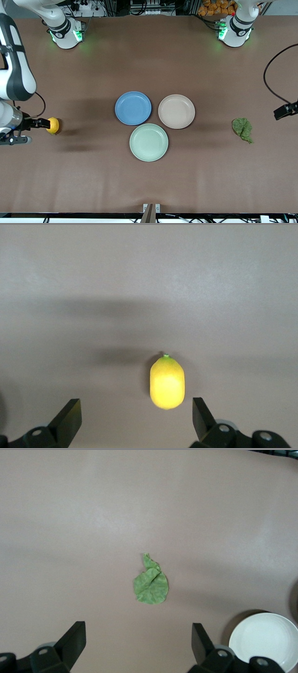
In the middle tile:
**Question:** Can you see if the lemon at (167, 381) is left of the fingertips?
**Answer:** no

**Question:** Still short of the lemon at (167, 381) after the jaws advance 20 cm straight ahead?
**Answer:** no

